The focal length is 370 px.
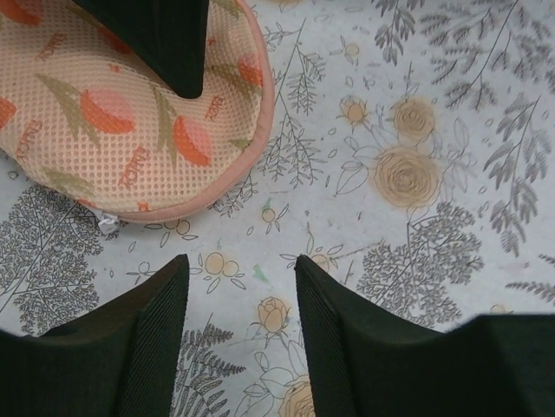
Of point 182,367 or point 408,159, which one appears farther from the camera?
point 408,159

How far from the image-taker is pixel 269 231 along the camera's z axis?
8.78 inches

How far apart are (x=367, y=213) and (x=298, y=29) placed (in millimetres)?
139

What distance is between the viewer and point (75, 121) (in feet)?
0.574

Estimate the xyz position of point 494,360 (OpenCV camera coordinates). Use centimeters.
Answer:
(2.1, 1.5, 3.8)

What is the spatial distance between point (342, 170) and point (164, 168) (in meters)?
0.110

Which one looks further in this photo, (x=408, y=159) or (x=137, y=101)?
(x=408, y=159)

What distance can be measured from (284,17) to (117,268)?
0.206 m

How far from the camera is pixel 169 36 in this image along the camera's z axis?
0.595ft

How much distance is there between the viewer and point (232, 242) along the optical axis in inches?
8.66

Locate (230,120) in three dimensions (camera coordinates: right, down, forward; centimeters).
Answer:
(-2.7, -5.0, 21.1)

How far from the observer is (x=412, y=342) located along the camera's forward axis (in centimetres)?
4.7

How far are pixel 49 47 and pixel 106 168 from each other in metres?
0.075

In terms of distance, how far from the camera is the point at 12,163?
227 millimetres

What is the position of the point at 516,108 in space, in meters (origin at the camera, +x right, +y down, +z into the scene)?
(0.155, -0.065, 0.255)

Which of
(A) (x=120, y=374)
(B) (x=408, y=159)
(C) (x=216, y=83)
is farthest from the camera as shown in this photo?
(B) (x=408, y=159)

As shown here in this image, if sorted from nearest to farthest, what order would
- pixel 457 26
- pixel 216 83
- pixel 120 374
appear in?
1. pixel 120 374
2. pixel 216 83
3. pixel 457 26

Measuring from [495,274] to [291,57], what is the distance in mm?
186

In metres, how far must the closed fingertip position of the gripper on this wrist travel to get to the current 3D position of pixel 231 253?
0.071

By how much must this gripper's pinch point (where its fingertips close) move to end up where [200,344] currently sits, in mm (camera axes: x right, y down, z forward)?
(-29, 55, 55)

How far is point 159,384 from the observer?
9.4 cm

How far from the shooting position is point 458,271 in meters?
0.222

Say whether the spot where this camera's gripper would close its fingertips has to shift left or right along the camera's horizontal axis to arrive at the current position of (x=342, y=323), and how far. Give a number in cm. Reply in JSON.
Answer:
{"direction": "right", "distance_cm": 2.8}

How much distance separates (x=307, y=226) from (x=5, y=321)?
184mm

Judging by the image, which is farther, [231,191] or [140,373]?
[231,191]

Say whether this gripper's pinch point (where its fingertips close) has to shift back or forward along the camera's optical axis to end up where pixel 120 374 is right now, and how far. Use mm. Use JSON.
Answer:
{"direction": "back", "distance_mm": 84}

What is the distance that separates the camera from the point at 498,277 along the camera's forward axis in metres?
0.222
